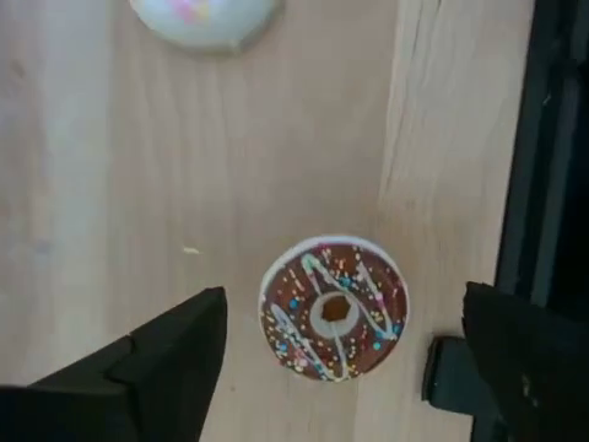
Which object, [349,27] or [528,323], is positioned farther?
[349,27]

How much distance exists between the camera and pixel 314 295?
12.6 centimetres

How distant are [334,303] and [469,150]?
6.8cm

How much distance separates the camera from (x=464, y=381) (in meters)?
0.138

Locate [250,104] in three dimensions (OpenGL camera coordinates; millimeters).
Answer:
(-14, 39, -134)

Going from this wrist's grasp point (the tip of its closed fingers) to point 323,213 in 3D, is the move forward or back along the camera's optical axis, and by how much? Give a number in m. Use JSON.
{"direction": "forward", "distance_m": 0.028}

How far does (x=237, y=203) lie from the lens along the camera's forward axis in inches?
5.45

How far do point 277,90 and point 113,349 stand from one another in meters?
0.095

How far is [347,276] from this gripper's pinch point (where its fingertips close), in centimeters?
1.6

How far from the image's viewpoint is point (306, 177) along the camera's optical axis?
0.445 feet

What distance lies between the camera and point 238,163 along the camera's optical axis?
13.7 cm

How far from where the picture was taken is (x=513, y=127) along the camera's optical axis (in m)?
0.130

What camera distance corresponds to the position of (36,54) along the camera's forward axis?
13.6 centimetres

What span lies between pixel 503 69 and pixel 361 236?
0.072 m

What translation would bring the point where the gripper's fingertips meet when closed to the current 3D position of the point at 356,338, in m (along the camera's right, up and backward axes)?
(0.007, -0.018, -0.019)

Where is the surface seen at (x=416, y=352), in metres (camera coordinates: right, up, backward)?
(0.044, -0.048, -0.142)

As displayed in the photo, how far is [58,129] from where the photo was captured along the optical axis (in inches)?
5.46

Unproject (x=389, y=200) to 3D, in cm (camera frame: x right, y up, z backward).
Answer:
(3.3, 0.7, -13.5)

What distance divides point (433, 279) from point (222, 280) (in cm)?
7.5

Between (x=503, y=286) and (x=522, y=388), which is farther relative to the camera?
(x=503, y=286)

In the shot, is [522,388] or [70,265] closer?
[522,388]

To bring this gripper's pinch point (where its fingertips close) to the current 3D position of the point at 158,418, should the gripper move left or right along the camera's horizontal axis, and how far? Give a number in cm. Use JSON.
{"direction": "left", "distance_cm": 3.6}

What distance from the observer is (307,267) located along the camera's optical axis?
0.125 metres

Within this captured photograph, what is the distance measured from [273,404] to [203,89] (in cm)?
11.6
